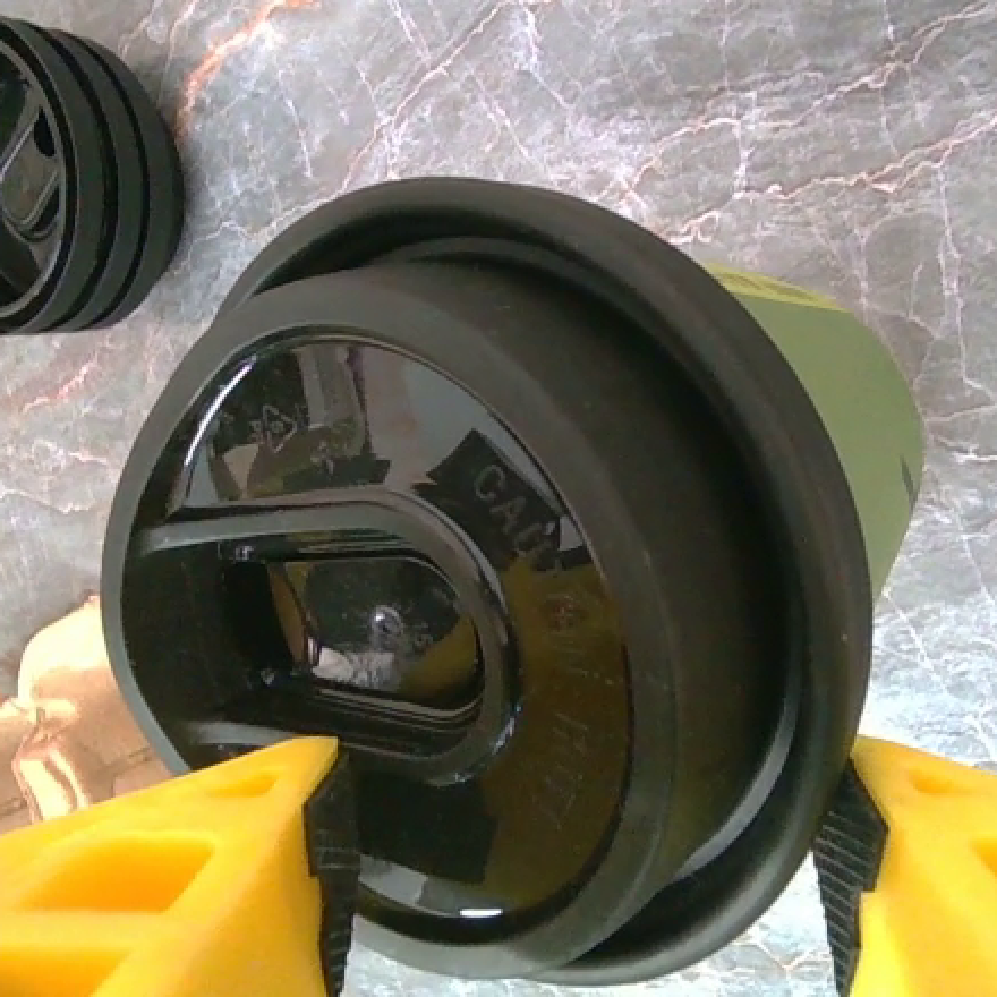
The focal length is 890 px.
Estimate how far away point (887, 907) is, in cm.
7.3
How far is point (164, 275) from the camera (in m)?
0.287
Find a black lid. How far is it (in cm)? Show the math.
Position in the image: (30, 186)
Endpoints: (30, 26), (30, 331)
Span in the image = 331 - 26 = 305 px
True span ~ 8.3 cm
Depth = focal length * true span / span in the image = 890 * 8.3 / 305 = 24.2 cm
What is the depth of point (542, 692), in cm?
8.2
